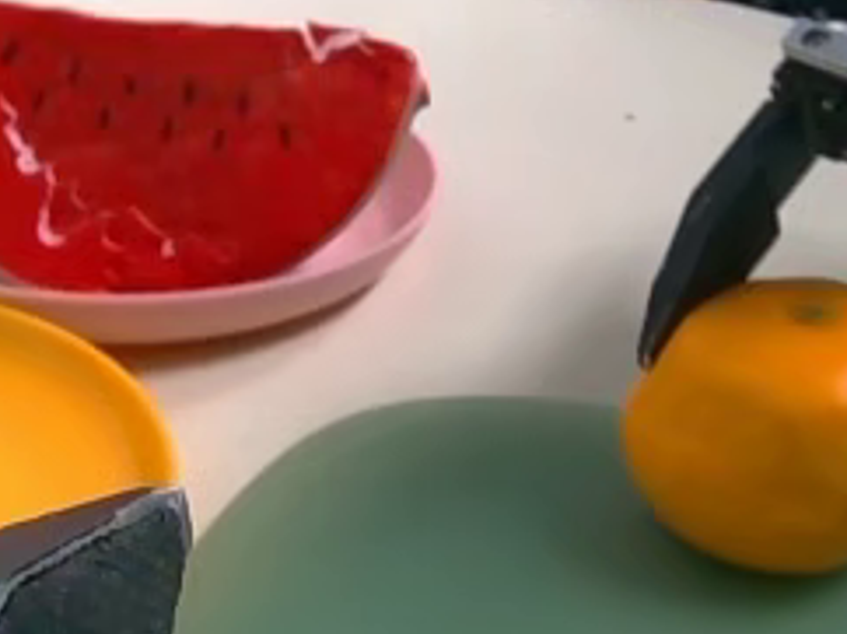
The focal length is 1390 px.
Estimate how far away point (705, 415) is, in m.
0.283
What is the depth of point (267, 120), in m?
0.383
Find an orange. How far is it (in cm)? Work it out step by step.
Location: (757, 425)
Opposite edges: (787, 281), (787, 572)
Size in the image = 572 − 281 = 291 px
Physical size ≈ 6.3 cm
Distance = focal length × physical size / size in the image = 1390 × 6.3 / 291 = 30.1 cm
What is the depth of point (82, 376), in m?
0.336
